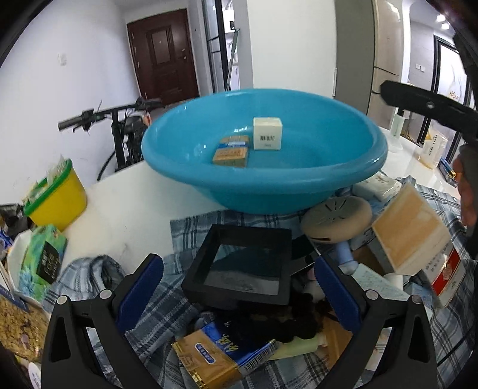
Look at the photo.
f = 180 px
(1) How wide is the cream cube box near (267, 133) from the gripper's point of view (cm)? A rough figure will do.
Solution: 5cm.
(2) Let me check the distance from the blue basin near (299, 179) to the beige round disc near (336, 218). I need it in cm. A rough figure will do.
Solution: 8cm.
